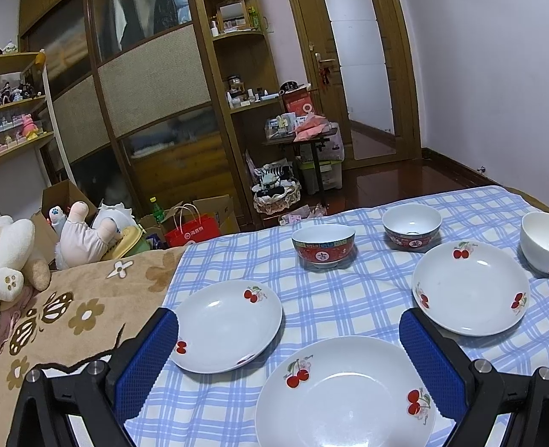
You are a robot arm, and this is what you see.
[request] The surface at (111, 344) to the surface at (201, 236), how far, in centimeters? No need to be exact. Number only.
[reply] 78
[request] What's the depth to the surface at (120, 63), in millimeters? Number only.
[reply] 1128
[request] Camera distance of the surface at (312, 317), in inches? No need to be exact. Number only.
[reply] 14
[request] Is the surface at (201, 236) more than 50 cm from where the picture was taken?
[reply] yes
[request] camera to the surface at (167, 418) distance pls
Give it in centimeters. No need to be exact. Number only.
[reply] 25
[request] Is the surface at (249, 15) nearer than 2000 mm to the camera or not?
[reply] yes
